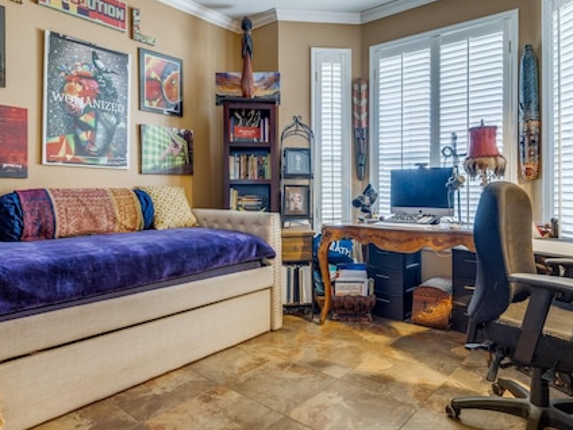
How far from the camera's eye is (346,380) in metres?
2.24

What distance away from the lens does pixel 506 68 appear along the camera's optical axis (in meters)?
3.16

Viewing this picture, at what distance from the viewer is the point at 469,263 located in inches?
116

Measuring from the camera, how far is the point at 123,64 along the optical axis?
3.32 m

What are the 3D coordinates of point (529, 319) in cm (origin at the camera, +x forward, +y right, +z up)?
(147, 87, -37)

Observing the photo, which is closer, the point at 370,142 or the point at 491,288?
the point at 491,288

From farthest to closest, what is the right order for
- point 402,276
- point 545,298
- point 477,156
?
point 402,276
point 477,156
point 545,298

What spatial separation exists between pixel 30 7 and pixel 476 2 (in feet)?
11.3

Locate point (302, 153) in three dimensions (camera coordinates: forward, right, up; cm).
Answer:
(391, 15, 61)

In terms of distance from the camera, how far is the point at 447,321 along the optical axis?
2.98 m

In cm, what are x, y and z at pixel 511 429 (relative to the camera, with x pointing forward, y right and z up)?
(179, 97, -92)

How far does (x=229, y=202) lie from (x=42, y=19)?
1.96m

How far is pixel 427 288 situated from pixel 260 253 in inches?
51.4

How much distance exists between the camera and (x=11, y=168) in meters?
2.75

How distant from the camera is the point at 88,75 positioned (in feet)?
10.2

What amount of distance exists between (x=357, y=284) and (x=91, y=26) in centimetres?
292

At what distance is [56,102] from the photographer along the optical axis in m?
2.93

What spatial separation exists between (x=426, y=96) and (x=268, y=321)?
240 centimetres

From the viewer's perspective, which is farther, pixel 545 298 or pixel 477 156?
pixel 477 156

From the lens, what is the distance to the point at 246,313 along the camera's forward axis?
2.82m

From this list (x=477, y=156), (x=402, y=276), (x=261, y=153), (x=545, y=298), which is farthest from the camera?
(x=261, y=153)

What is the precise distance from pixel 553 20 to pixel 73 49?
3.54m

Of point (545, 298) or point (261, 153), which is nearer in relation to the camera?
point (545, 298)
